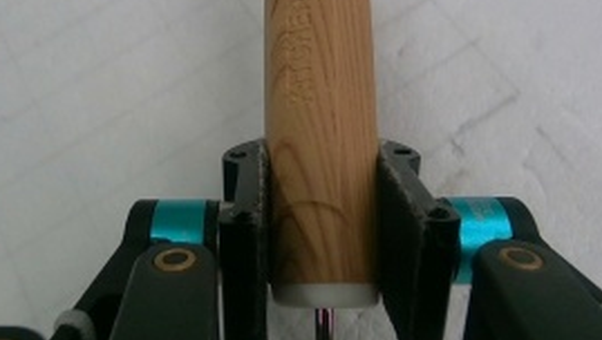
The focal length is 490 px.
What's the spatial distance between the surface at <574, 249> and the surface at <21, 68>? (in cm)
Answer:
16.6 cm.
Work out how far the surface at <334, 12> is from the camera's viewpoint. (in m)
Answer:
0.090 m.
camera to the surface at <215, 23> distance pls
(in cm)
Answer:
14.9 cm.
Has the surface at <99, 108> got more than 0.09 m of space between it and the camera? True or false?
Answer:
True.
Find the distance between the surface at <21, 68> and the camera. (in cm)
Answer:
14.7 cm.
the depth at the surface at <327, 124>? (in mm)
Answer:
82 mm.
